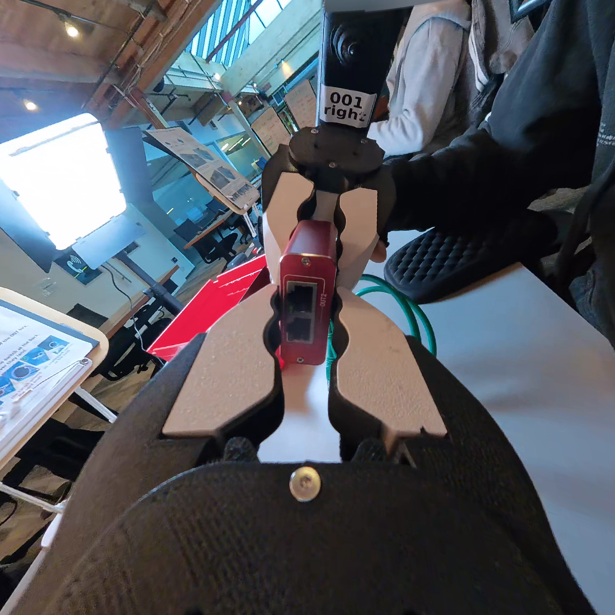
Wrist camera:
How far does the camera sit from the white table located at (499,332)? Answer in a sentence.
=> The estimated depth of the white table located at (499,332) from the camera is 23.5 centimetres.
Distance of the surface at (576,575) from the lens? Answer in a sentence.
=> The range from the camera to the surface at (576,575) is 12.7 centimetres.
What's the camera's distance to the surface at (116,399)? Answer in a sentence.
=> The camera sees the surface at (116,399) at a depth of 291.6 centimetres.
In three-dimensional space, how far apart are the surface at (515,428) and the surface at (212,414)? Answer in a sentence.
=> The vector from the surface at (515,428) to the surface at (212,414) has a length of 21.2 centimetres.
Give me the range from the camera to the surface at (212,414). Answer in a sentence.
=> Looking through the camera, the surface at (212,414) is about 6.7 centimetres away.
How far do you reckon the white table located at (499,332) is from the surface at (162,56)? Answer in a sentence.
=> The real-world distance between the white table located at (499,332) and the surface at (162,56) is approximately 594.0 centimetres.
Tell me the distance from the camera to the surface at (162,56). Answer in a sentence.
=> In camera coordinates, the surface at (162,56) has a depth of 399.5 centimetres.
